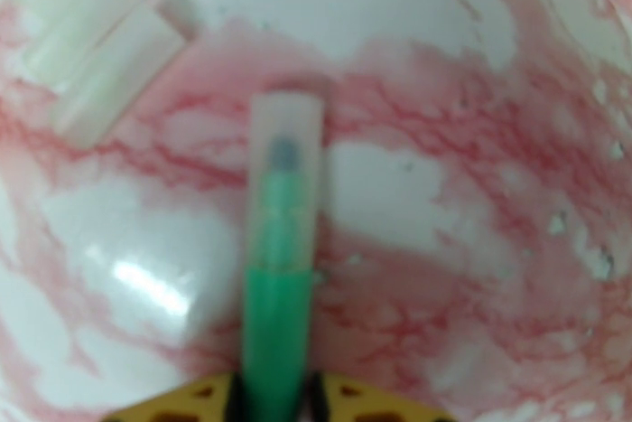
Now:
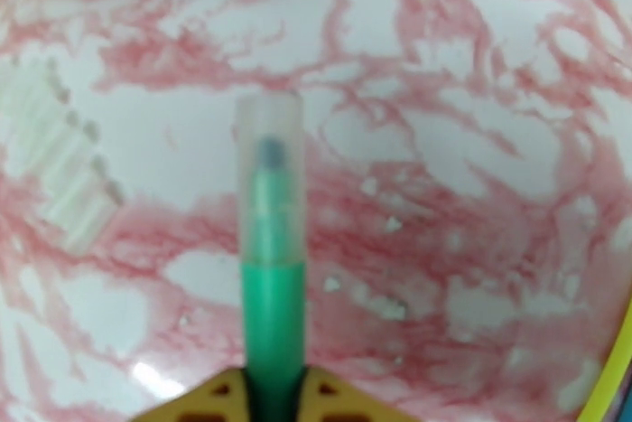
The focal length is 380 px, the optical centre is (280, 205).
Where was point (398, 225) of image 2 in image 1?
[621, 154]
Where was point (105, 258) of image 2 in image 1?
[145, 148]
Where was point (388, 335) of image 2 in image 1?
[589, 300]
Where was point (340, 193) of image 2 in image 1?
[574, 91]
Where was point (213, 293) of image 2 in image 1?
[386, 227]
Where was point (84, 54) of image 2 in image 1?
out of view
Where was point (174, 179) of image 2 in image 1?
[316, 0]
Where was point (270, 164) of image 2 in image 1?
moved
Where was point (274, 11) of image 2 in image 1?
out of view
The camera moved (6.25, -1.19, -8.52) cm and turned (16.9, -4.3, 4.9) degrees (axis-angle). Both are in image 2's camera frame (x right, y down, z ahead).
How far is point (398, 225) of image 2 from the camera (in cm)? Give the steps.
Match in image 1: (621, 154)
Lens distortion: too large to triangulate
Depth: about 15.8 cm
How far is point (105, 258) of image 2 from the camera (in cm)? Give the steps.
Match in image 1: (145, 148)
Lens distortion: too large to triangulate
Depth: about 17.5 cm
